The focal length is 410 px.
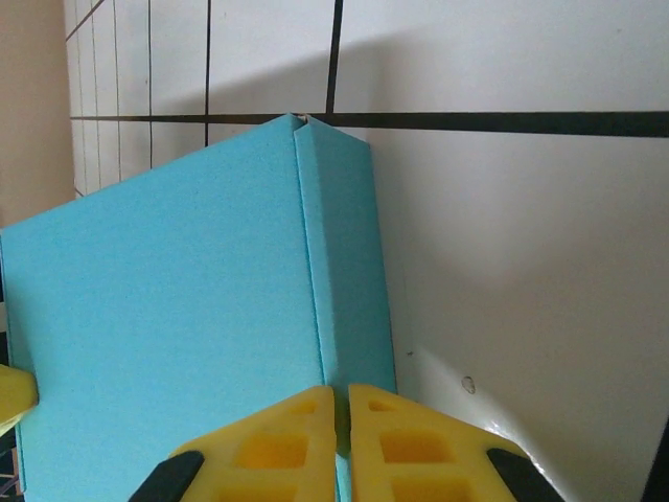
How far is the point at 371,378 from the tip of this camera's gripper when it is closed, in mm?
14

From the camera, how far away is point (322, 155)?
0.321 feet

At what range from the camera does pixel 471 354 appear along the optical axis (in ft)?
0.312

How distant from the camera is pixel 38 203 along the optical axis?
620 millimetres

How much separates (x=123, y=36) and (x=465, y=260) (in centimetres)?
34.1

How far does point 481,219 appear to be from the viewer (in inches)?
3.55

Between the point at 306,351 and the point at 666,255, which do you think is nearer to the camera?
the point at 666,255

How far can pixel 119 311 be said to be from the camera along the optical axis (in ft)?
0.482

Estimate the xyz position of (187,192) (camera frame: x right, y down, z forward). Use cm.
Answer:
(-4.3, -1.9, 12.2)

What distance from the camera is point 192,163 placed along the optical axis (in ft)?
0.394

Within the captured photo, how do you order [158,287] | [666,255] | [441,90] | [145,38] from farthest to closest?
[145,38] > [158,287] > [441,90] > [666,255]

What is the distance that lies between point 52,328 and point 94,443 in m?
0.053

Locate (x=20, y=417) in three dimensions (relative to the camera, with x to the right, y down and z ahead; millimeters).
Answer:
(-146, 75, 190)

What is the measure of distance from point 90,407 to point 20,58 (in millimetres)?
613

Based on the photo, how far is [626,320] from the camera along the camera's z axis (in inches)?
2.76

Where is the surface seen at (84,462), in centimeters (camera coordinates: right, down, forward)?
(-10.5, 8.7, 17.2)

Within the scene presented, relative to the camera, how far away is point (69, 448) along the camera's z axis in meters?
0.179

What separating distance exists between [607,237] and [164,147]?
0.253 m

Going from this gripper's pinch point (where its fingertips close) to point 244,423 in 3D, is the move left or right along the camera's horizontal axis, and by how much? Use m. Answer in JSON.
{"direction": "left", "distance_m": 0.018}

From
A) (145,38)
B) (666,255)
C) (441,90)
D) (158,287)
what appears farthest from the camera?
(145,38)

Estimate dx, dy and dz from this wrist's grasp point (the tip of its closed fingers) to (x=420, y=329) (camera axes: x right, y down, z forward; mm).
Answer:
(20, -15, 14)

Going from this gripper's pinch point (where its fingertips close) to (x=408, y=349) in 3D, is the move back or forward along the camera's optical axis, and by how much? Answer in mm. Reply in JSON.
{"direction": "forward", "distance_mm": 18}

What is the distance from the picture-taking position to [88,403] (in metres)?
0.166

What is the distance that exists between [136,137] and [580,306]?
0.323 metres

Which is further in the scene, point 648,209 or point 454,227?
point 454,227

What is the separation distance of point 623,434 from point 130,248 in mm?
143

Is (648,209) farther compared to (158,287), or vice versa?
(158,287)
